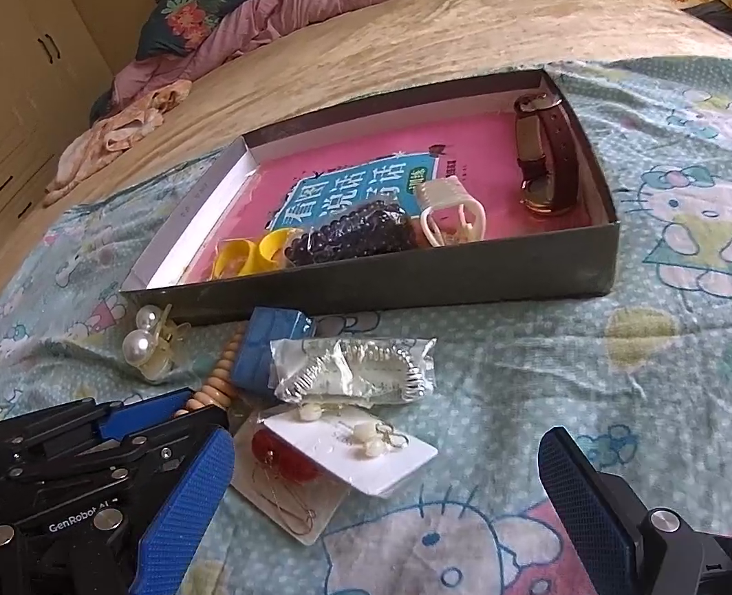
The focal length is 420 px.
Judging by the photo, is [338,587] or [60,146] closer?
[338,587]

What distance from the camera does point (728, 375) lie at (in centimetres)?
12.2

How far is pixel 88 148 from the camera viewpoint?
3.136 feet

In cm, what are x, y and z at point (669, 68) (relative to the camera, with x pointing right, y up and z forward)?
(30.5, 24.2, 30.2)

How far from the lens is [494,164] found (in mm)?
271

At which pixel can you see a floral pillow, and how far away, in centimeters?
(225, 6), 117.5 centimeters

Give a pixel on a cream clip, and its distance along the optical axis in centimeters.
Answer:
(452, 212), 17.6 centimeters

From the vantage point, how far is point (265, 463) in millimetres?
170

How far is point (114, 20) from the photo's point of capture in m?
1.935

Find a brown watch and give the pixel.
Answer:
(548, 157)

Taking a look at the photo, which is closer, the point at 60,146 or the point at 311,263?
the point at 311,263

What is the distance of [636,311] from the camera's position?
16.1cm

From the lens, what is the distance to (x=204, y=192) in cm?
35.2

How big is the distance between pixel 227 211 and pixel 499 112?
0.256 meters

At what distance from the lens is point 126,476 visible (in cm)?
13.0

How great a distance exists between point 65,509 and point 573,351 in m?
0.210

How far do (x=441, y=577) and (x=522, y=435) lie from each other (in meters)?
0.064

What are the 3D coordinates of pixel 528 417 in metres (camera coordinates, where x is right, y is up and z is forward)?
(0.065, -0.048, 0.155)

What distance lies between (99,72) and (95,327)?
2.879 m

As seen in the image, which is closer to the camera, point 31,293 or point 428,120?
point 428,120
